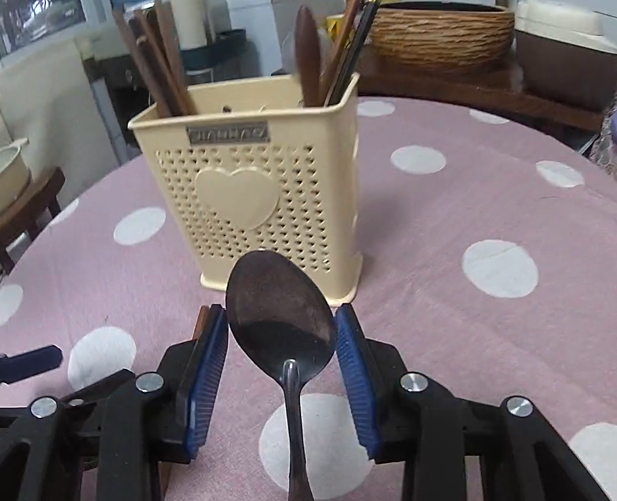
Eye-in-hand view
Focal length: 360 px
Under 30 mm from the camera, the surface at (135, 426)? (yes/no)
no
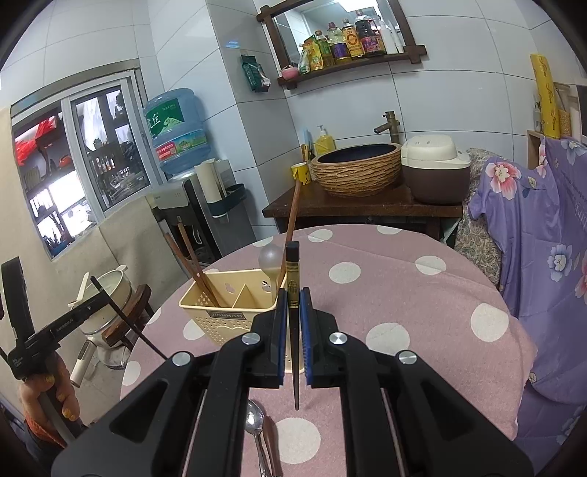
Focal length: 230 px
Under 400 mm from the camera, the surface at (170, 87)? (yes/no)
no
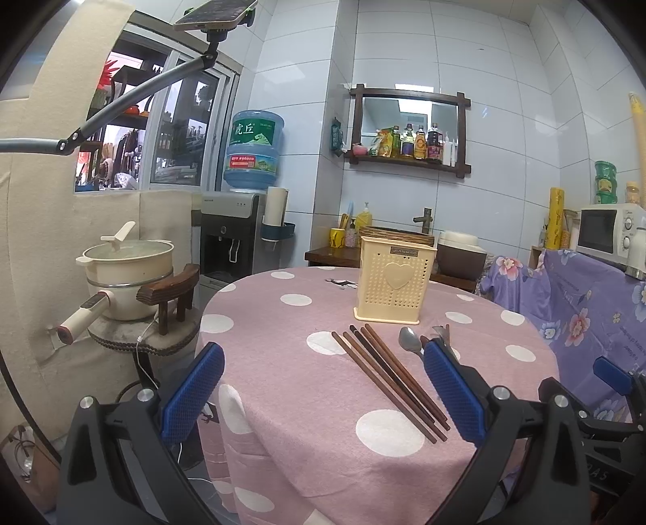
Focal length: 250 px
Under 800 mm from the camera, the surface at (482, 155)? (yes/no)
no
